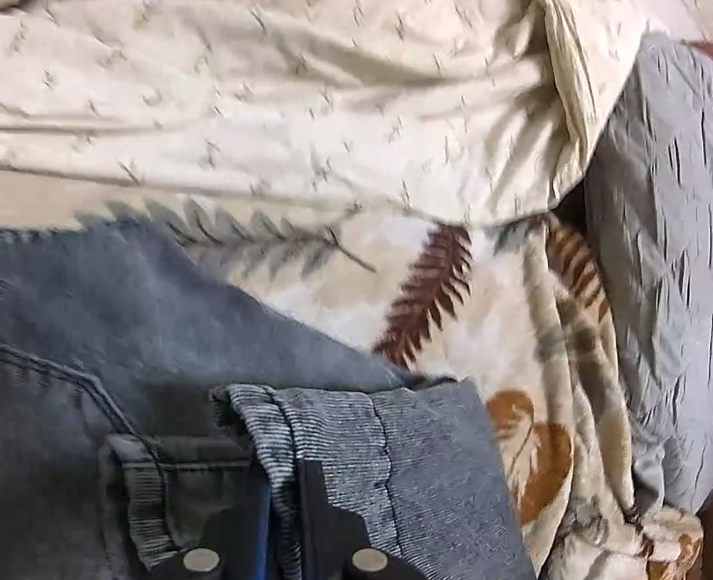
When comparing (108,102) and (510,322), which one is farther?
(510,322)

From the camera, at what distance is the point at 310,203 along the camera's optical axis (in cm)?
28.8

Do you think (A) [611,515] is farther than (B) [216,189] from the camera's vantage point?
Yes

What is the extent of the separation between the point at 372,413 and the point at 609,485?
1.138 feet

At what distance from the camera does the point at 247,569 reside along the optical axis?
0.069 meters

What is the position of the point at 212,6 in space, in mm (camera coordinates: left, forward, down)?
(92, 261, -212)

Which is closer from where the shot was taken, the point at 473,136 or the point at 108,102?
the point at 108,102

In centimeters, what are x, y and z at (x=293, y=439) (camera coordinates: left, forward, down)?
(1.7, 11.8, 4.2)

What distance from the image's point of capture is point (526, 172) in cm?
40.8

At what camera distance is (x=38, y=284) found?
0.146 m

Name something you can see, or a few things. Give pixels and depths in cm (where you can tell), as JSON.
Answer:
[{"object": "grey quilted pillow", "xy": [689, 268]}, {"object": "crumpled cream sheet", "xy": [217, 46], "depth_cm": 27.9}, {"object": "leg hems", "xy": [381, 439], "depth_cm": 14.7}]

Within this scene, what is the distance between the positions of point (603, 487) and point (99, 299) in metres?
0.429

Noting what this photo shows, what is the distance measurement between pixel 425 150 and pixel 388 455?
0.290 metres

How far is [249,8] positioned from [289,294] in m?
0.218

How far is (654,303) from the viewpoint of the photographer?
389mm

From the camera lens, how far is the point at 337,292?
10.59 inches

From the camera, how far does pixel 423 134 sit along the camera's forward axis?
0.368 m

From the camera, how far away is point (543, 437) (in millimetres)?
321
